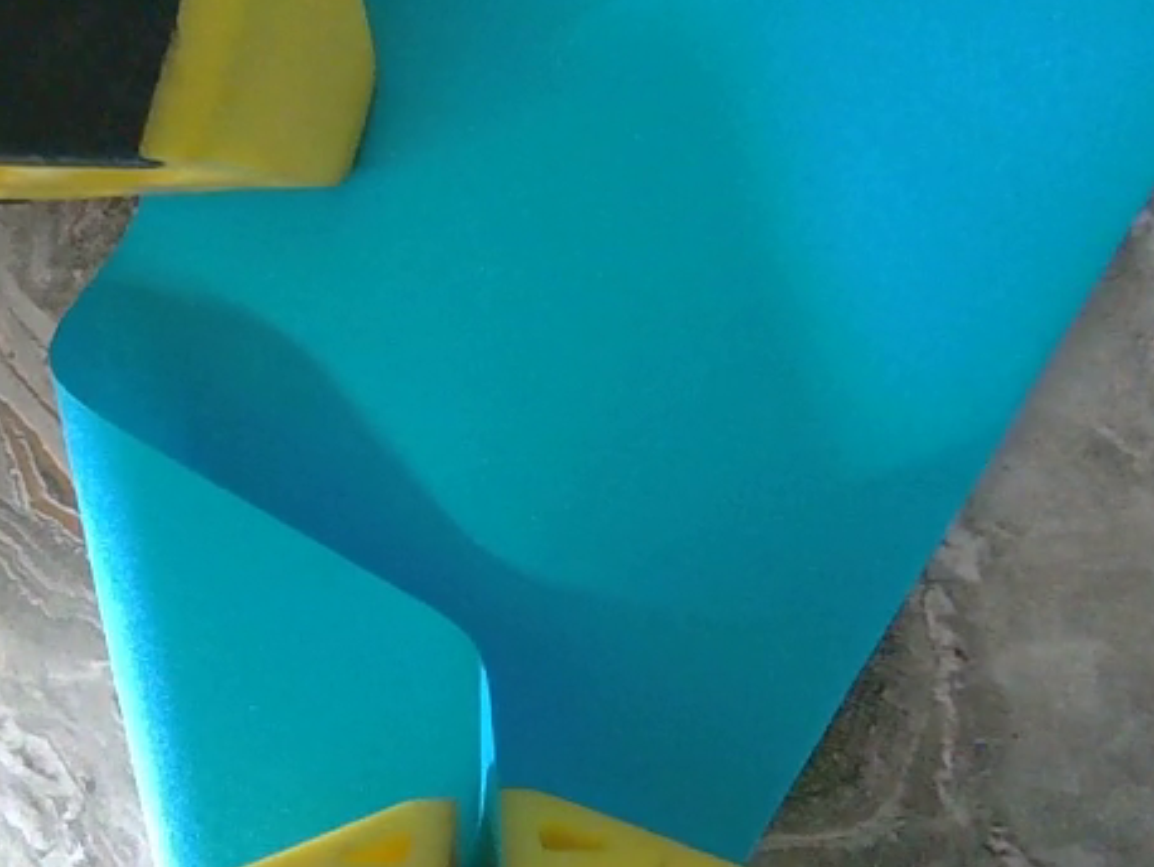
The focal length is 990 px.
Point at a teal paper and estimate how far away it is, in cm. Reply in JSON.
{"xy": [608, 404], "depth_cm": 10.1}
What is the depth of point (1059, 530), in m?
0.089
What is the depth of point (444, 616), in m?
0.108
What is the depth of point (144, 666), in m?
0.122
